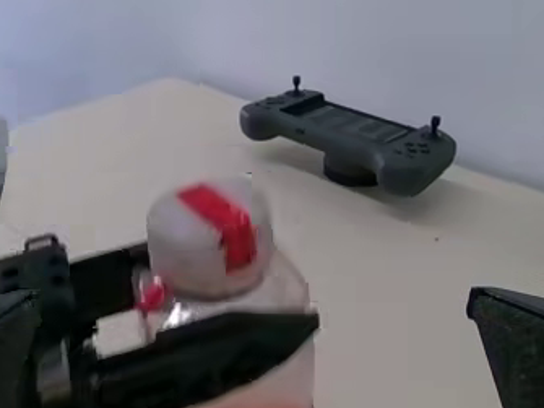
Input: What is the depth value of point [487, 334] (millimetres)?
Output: Looks like 103mm.
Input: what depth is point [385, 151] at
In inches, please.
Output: It's 22.2in away.
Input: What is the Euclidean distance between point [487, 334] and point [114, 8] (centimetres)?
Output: approx 94.1cm
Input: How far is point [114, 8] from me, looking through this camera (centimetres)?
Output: 95.1cm from the camera.
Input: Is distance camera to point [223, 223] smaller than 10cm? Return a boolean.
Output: false
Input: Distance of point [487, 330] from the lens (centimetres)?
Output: I'd estimate 10.3cm.
